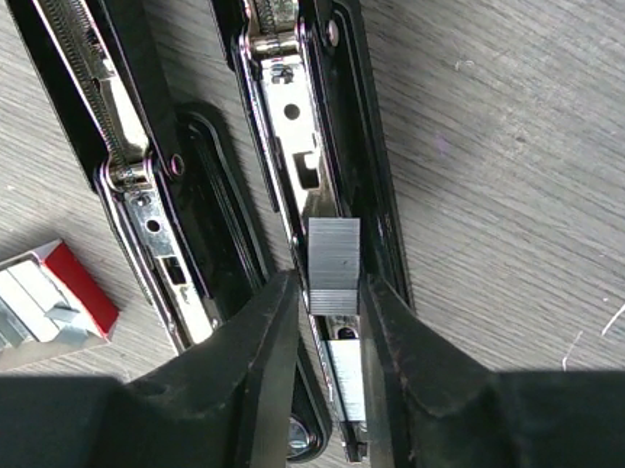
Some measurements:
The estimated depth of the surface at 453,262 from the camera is 7.1 in.
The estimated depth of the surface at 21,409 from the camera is 1.3 in.
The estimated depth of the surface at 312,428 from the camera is 8.9 in.
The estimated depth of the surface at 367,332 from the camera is 5.0 in.
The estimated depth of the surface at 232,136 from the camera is 6.7 in.
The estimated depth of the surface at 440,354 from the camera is 3.5 in.
